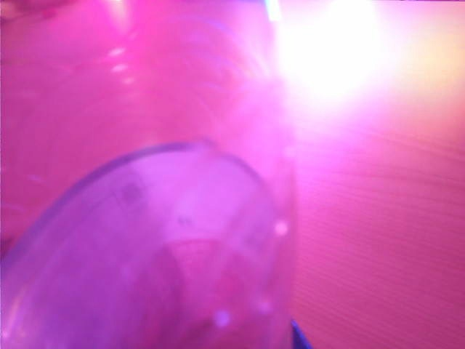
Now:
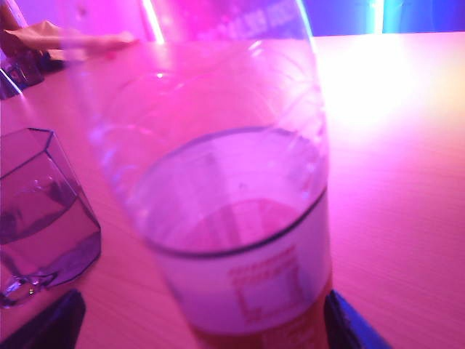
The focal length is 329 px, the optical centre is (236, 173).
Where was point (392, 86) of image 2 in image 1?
[376, 64]
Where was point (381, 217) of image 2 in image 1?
[368, 241]
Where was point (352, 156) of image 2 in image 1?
[331, 154]
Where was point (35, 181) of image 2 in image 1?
out of view
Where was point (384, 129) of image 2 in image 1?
[368, 118]
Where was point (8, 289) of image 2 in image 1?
out of view
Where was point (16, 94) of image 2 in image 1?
out of view
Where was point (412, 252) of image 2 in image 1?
[409, 295]
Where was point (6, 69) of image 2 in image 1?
out of view
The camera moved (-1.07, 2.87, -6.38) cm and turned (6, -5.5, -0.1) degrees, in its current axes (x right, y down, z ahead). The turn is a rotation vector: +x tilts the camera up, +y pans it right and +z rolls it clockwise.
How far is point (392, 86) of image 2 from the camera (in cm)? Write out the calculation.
Match in image 1: (376, 64)
Lens distortion: small
With the camera's turn undone = (376, 64) rotated by (-6, 5.5, 0.1) degrees = (410, 97)
Shift in x = 410 - 392 = 18 px
Pixels from centre = 410 - 236 = 174 px
Depth = (focal length × move right - pixels from centre × move ahead) / shift = (329 × (-1.07) - 174 × (-6.38)) / 18 = (-352.03 - (-1110.12)) / 18 = 758.09 / 18 = 42.1 cm
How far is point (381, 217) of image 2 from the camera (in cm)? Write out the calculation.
Match in image 1: (368, 241)
Lens distortion: small
With the camera's turn undone = (368, 241) rotated by (-6, 5.5, 0.1) degrees = (411, 282)
Shift in y = 282 - 217 = 65 px
Pixels from centre = 282 - 173 = 109 px
Depth = (focal length × move down - pixels from centre × move ahead) / shift = (329 × 2.87 - 109 × (-6.38)) / 65 = (944.23 - (-695.42)) / 65 = 1639.65 / 65 = 25.2 cm
